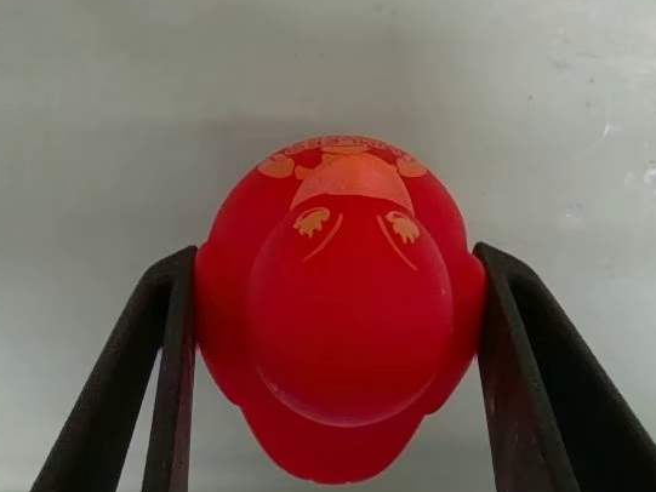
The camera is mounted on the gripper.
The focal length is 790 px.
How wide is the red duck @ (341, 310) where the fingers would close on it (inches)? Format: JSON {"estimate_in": 1.9}
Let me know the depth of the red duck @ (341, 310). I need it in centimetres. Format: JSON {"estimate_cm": 10.7}
